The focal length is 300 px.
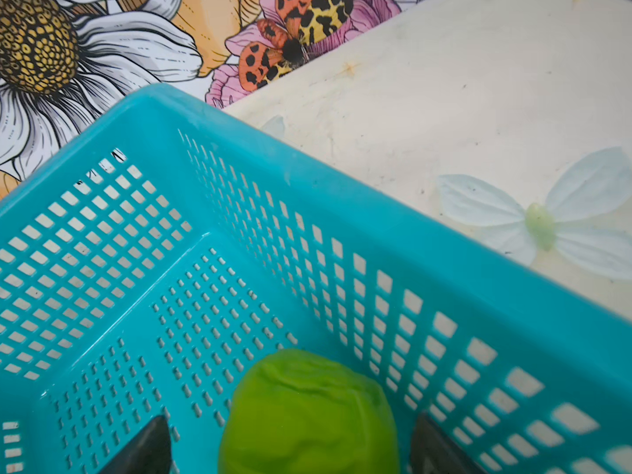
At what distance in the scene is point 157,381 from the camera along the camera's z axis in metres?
0.189

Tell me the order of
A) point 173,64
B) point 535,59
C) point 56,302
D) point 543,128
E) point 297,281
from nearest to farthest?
point 297,281 → point 56,302 → point 543,128 → point 535,59 → point 173,64

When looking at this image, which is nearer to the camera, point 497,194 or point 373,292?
point 373,292

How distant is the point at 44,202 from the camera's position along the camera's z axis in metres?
0.179

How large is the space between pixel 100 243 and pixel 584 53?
0.387 metres

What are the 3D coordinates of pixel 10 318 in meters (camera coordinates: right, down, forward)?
(-0.212, 0.052, 0.182)

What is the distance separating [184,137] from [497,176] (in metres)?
0.206

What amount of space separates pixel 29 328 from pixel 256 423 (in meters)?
0.208

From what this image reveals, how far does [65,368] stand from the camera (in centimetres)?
21.0

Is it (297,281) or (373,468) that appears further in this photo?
(297,281)

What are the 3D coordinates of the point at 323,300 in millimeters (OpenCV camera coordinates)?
(3, 31, 151)

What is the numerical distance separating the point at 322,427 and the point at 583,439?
65 mm

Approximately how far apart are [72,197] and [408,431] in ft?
0.798

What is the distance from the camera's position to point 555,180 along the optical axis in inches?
7.97

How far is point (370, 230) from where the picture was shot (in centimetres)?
8.8

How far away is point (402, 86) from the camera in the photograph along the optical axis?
29.5 cm

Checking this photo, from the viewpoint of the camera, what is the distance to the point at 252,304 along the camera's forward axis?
0.204 m

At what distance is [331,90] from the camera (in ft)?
1.061

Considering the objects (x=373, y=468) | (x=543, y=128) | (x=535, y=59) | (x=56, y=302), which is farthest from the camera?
(x=535, y=59)

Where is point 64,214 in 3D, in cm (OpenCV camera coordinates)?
(-17.1, -1.5, 18.7)

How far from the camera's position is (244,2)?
33.4 cm

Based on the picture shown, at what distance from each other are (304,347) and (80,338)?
0.599 feet

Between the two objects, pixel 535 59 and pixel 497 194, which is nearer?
pixel 497 194
